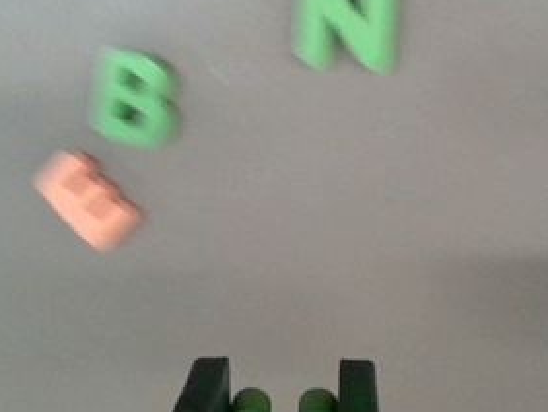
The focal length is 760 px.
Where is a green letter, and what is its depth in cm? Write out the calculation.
Pixel: (329, 20)
Edge pixels: (296, 17), (397, 21)
Size in the image = sqrt((397 - 296)^2 + (21 - 17)^2) = 101 px
Physical size ≈ 3.3 cm
Depth = focal length * physical size / size in the image = 760 * 3.3 / 101 = 24.8 cm
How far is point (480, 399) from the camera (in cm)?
27.1
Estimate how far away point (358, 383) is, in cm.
14.8
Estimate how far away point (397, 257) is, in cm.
26.7
